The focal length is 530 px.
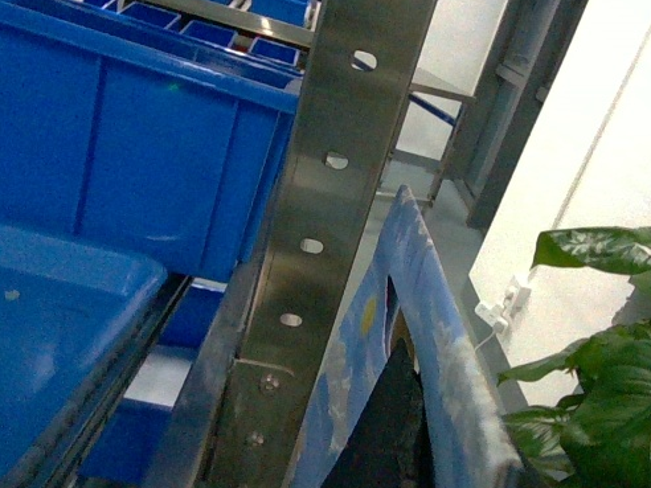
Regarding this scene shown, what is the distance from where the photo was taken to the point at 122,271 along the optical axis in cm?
42.3

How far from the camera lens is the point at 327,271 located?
0.29 m

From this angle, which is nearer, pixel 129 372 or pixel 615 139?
pixel 129 372

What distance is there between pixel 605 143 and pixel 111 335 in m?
1.40

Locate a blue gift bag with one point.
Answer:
[430, 340]

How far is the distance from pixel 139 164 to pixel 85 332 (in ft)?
0.43

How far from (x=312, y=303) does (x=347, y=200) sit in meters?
0.07

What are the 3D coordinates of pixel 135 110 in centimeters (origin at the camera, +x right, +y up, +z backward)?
(-14.1, 10.0, -40.5)

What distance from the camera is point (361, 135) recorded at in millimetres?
256

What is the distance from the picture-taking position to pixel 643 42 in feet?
4.22

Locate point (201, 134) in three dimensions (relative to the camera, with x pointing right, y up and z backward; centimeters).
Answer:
(-9.4, 8.4, -41.3)

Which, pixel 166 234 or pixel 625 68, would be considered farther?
pixel 625 68

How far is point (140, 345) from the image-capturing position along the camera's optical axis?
38.4cm

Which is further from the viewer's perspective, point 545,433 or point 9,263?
point 545,433

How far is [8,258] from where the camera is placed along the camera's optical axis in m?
0.41

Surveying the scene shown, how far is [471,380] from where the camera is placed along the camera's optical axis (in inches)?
2.97

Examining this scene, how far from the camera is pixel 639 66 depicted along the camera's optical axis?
1285 millimetres

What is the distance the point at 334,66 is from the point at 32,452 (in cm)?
21.3
